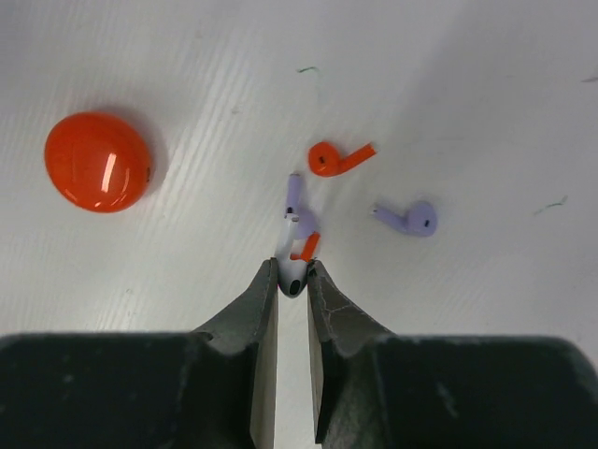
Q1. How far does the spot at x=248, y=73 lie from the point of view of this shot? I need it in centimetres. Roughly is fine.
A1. approximately 17 centimetres

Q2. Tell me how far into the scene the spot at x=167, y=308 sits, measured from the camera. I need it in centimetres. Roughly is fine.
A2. approximately 22 centimetres

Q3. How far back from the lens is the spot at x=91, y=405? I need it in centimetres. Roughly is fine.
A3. approximately 3 centimetres

